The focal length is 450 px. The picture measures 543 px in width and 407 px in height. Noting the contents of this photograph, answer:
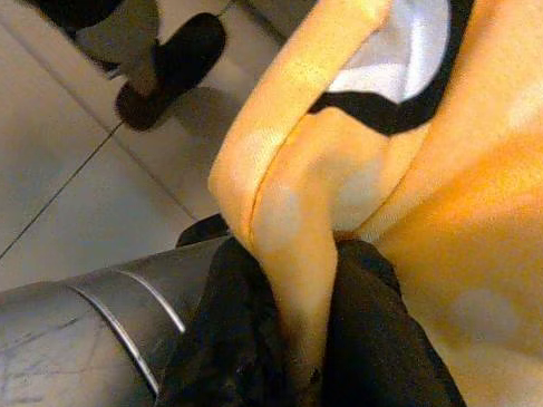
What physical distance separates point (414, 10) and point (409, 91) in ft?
0.04

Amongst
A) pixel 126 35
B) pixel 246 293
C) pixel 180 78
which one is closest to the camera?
pixel 246 293

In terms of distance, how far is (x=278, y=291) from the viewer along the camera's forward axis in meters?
0.07

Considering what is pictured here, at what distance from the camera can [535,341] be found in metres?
0.09

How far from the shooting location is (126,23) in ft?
1.11

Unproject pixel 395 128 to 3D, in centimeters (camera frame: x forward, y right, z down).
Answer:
(8.2, 2.2, -1.3)

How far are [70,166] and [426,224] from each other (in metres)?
0.60

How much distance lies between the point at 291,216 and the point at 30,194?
642 millimetres

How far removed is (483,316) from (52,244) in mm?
623

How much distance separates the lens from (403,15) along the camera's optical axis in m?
0.08

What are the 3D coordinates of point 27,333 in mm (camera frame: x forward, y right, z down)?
(99, -55, 30)

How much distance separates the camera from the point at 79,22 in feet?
1.01

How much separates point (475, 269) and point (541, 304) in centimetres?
1.2

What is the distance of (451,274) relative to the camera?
0.301 feet

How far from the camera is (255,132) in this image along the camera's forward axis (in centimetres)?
6.7

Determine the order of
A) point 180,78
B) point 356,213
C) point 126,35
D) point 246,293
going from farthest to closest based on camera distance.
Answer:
point 180,78, point 126,35, point 356,213, point 246,293

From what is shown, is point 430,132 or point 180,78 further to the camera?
point 180,78

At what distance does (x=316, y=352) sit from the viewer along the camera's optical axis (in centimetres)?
6.9

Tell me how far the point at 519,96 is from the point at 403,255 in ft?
0.12

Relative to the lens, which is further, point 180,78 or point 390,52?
point 180,78

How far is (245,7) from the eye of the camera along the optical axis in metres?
0.61

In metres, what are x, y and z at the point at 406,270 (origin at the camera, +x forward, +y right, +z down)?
(0.095, 0.028, 0.014)

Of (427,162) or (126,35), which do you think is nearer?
(427,162)
